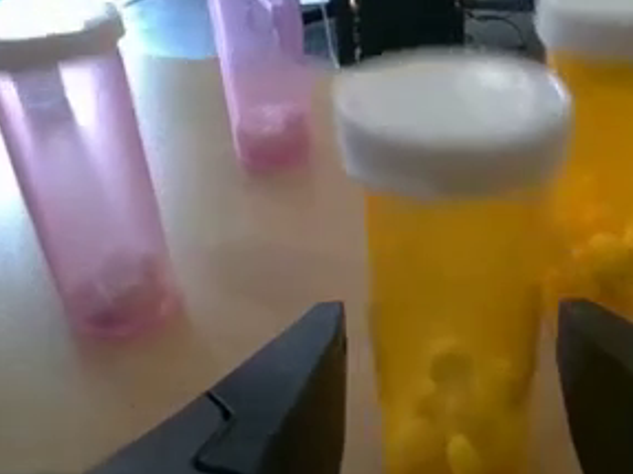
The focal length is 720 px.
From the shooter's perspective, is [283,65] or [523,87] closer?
[523,87]

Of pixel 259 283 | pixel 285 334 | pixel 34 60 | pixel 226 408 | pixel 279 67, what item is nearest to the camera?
pixel 226 408

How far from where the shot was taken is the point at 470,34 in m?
3.11

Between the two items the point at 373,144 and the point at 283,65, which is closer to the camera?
the point at 373,144

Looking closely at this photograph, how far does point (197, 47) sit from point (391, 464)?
3541 millimetres

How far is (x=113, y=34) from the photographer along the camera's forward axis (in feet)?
0.40

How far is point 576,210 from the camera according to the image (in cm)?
11.9

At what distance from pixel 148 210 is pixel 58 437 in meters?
0.04

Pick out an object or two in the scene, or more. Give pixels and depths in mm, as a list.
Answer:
- upright orange bottle (446, 285): 82 mm

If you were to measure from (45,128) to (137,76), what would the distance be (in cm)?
17.0

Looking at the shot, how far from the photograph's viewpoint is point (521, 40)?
119.76 inches

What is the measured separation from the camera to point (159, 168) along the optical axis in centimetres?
21.3

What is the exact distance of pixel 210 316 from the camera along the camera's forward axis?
150 millimetres

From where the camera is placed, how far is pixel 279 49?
19.1 cm

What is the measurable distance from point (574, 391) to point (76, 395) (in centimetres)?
8.7

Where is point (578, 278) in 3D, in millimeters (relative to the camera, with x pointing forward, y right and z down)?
(126, 48, 8)

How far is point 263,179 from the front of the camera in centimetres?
20.0

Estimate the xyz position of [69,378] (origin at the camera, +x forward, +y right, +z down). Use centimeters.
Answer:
(13.9, -4.5, 2.6)
